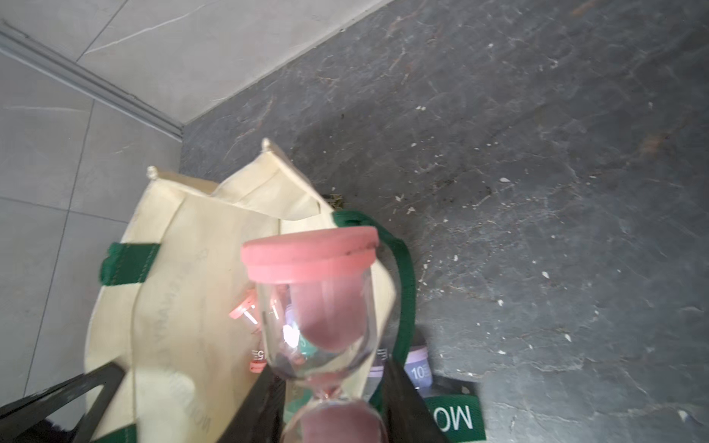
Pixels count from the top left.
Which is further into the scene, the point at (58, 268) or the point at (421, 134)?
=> The point at (58, 268), I'd say.
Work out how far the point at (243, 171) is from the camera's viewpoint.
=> Somewhere near 19.1 cm.
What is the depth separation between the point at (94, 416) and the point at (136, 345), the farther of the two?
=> Close to 3.4 cm.
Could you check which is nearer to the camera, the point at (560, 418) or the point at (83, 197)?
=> The point at (560, 418).
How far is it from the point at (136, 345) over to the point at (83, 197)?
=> My estimate is 53.0 cm.
